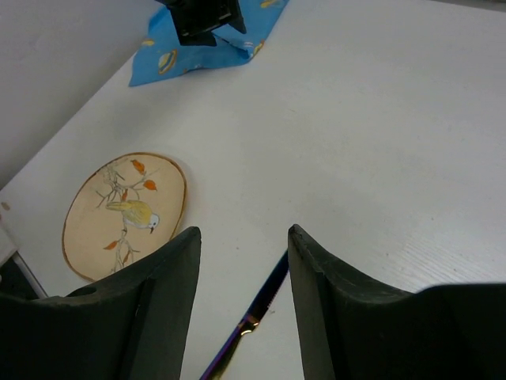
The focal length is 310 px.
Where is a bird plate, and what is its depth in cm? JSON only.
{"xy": [125, 213], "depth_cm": 45.4}
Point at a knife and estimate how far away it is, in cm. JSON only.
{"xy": [261, 304], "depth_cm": 35.0}
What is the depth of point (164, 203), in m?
0.441
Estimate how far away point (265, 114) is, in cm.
47.0
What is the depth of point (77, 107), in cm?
63.9
